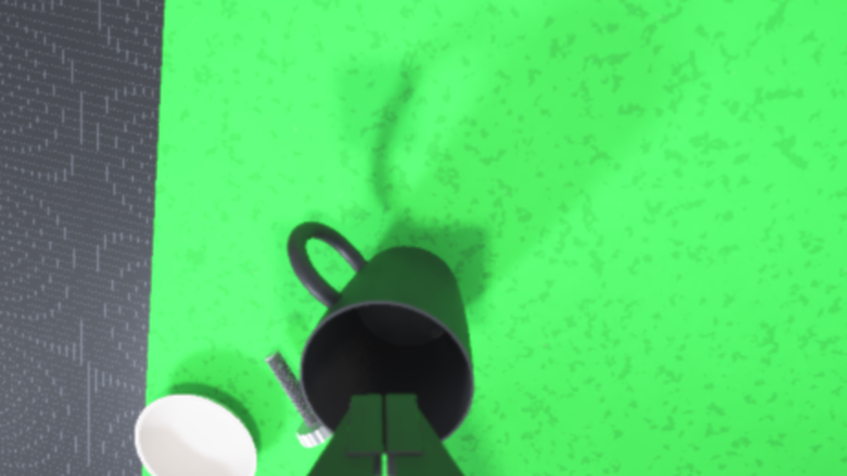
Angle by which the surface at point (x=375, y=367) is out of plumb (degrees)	5
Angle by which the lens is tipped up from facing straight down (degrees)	17
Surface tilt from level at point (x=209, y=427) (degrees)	0
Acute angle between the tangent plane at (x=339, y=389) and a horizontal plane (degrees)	87
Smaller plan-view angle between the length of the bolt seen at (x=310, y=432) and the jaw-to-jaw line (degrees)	62
